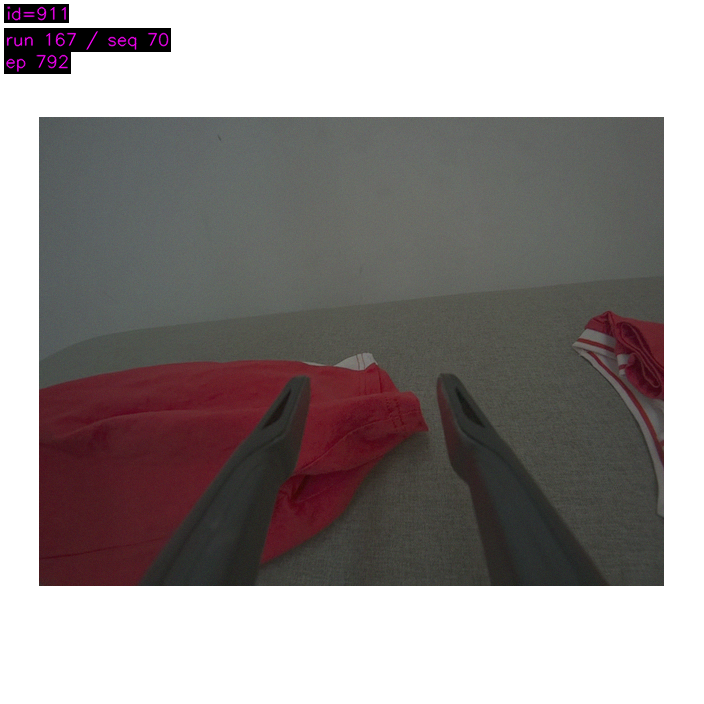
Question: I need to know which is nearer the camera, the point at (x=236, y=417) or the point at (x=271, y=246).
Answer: The point at (x=236, y=417).

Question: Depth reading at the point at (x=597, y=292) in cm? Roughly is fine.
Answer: Roughly 35 cm.

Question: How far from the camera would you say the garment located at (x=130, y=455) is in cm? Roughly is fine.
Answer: Roughly 21 cm.

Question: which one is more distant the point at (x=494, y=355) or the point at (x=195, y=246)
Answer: The point at (x=195, y=246).

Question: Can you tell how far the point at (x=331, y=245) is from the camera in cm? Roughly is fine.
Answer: Roughly 61 cm.

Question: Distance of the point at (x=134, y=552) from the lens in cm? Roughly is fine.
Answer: Roughly 18 cm.

